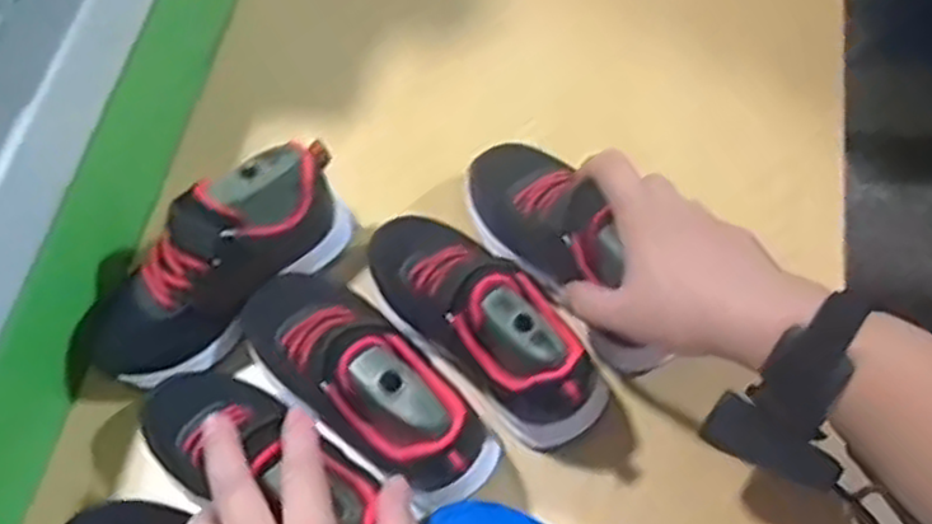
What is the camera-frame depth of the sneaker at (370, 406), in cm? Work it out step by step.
Edge pixels: (258, 290), (479, 489)
Physical size across the line of sight ≈ 17.1 cm
Size in pixels = √((479 - 258)² + (489 - 290)²) = 297 px
Focal length ≈ 890 px
Distance = focal length × physical size / size in pixels = 890 × 17.1 / 297 = 51.2 cm
